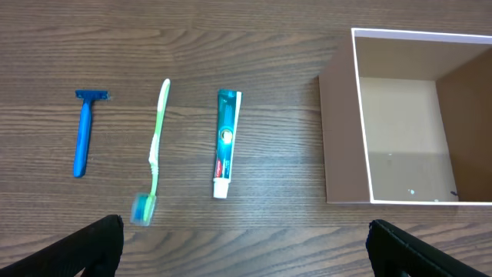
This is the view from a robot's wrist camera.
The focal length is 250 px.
Compared with the toothpaste tube seen at (229, 96), is the blue razor seen at (91, 95) on the right or the left in the picture?
left
Considering only the image's vertical axis, to reach the toothpaste tube seen at (229, 96), which way does the green toothbrush seen at (144, 203) need to move?
up
What horizontal direction, left or right, takes the green toothbrush seen at (144, 203) to the toothpaste tube seen at (229, 96) in this picture?
right
